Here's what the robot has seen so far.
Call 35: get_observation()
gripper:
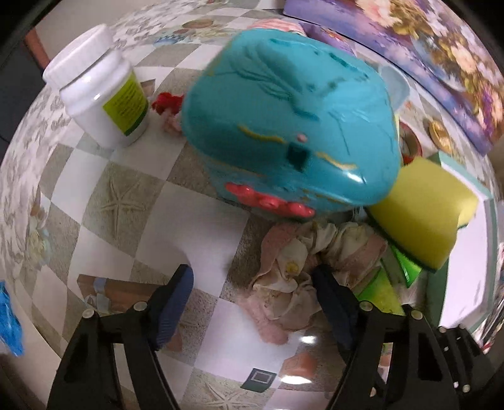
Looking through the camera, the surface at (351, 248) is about 10.3 centimeters away.
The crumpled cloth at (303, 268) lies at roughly 10.5 centimeters from the camera.
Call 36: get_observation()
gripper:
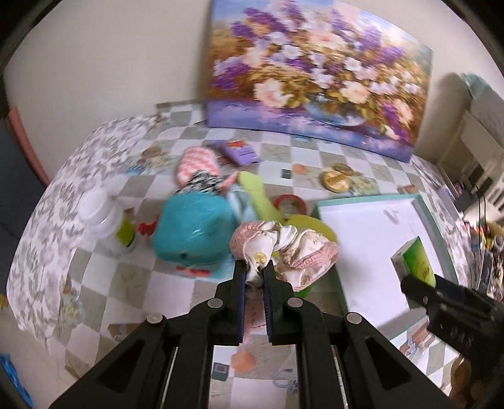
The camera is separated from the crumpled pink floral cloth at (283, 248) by 12.7 centimeters.
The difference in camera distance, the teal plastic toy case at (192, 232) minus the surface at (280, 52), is -12.6 centimeters.
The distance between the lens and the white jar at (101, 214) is 18.0 centimeters.
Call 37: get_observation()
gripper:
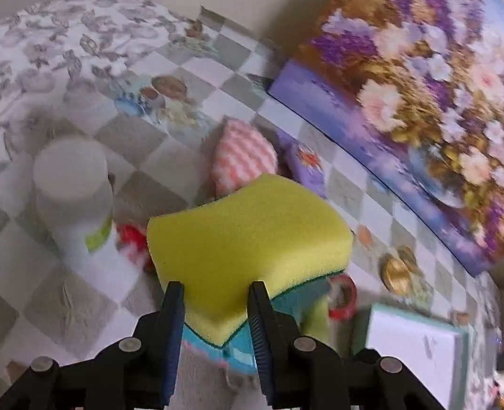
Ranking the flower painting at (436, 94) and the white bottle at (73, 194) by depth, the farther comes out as the flower painting.
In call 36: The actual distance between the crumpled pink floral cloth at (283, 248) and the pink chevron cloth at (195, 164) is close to 23.7 centimeters.
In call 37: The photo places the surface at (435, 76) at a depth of 33.8 centimeters.
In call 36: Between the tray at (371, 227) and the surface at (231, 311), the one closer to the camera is the surface at (231, 311).
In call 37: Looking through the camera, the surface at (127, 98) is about 31.7 centimeters away.
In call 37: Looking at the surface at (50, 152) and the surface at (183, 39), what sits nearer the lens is the surface at (50, 152).
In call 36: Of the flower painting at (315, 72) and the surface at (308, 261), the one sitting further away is the flower painting at (315, 72).
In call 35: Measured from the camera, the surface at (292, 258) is 10.4 centimeters away.
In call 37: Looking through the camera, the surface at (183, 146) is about 31.8 centimeters away.
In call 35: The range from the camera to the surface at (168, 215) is 12.5 centimeters.
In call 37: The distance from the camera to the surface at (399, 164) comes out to 43.1 centimeters.
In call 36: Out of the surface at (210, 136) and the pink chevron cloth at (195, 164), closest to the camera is the pink chevron cloth at (195, 164).
